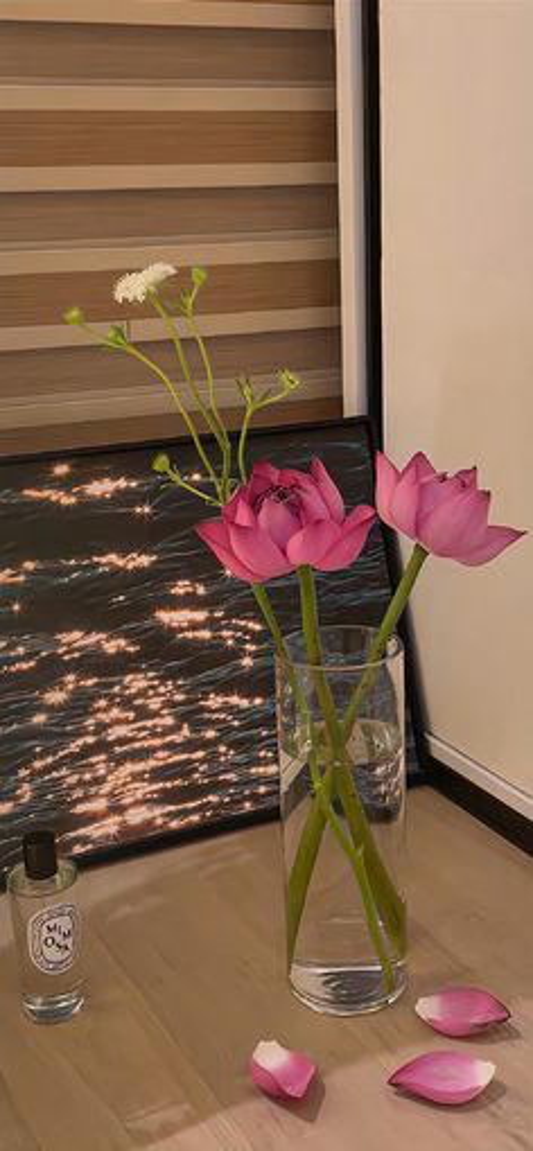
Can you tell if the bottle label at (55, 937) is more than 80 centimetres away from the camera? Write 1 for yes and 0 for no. 1
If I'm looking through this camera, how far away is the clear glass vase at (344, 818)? 137 centimetres.
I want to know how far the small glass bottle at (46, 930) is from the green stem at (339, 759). 21 centimetres.
